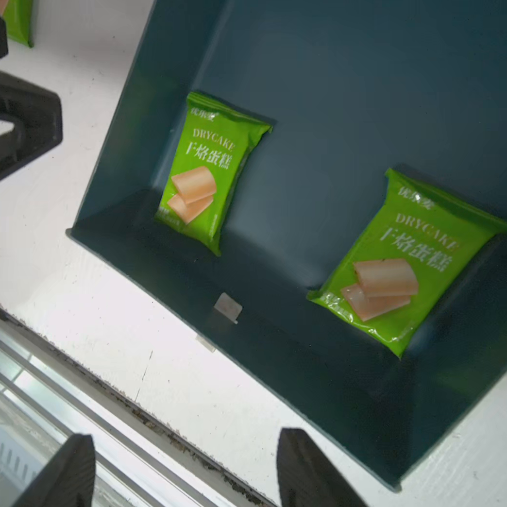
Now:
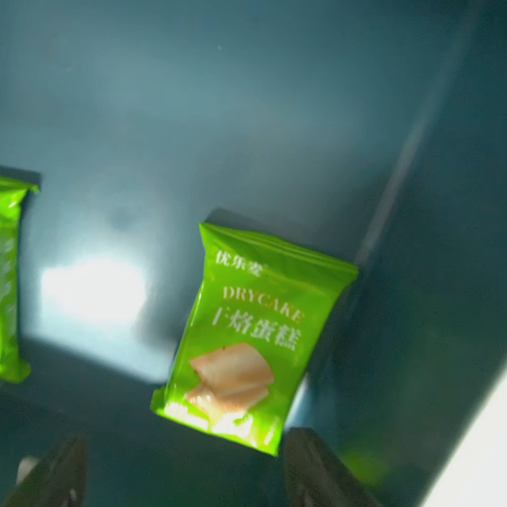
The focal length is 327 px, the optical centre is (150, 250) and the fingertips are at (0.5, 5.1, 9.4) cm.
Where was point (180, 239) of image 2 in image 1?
[364, 181]
